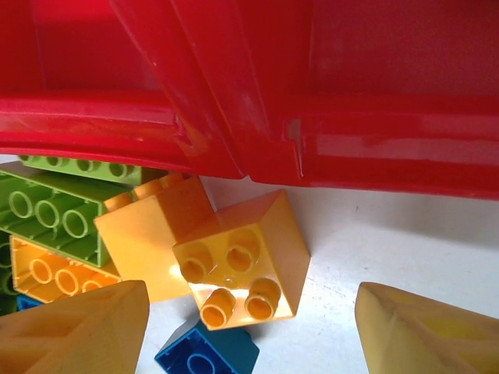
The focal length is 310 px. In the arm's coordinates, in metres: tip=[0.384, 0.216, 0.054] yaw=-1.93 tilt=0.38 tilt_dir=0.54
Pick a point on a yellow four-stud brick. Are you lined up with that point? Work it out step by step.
Yellow four-stud brick: pixel (242, 269)
Where the gripper would land: (252, 296)
Gap right in the image ≈ -0.003 m
Gap up in the image ≈ 0.010 m
Image right, in the arm's axes = (cos(yaw), sin(yaw)) = (cos(-1.93), sin(-1.93)) = (-0.352, -0.936)
Image up, in the arm's axes = (-sin(yaw), cos(yaw)) = (0.936, -0.352)
Move = gap right × image right + gap up × image up = -0.003 × (-0.352, -0.936) + 0.010 × (0.936, -0.352) = (0.010, -0.001) m
New position = tip + move = (0.384, 0.216) + (0.010, -0.001) = (0.394, 0.215) m
Distance to move = √(0.010² + (-0.001)²) = 0.010 m
Lined up (within 0.02 m)? 0.010 < 0.02, so yes
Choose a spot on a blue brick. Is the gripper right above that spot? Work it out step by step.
Blue brick: pixel (207, 354)
Where the gripper would land: (252, 296)
Gap right in the image ≈ -0.024 m
Gap up in the image ≈ -0.043 m
Image right, in the arm's axes = (cos(yaw), sin(yaw)) = (cos(-1.93), sin(-1.93)) = (-0.352, -0.936)
Image up, in the arm's axes = (-sin(yaw), cos(yaw)) = (0.936, -0.352)
Move = gap right × image right + gap up × image up = -0.024 × (-0.352, -0.936) + (-0.043) × (0.936, -0.352) = (-0.032, 0.038) m
New position = tip + move = (0.384, 0.216) + (-0.032, 0.038) = (0.352, 0.254) m
Distance to move = √((-0.032)² + 0.038²) = 0.050 m
Lined up (within 0.02 m)? 0.050 ≥ 0.02, so no
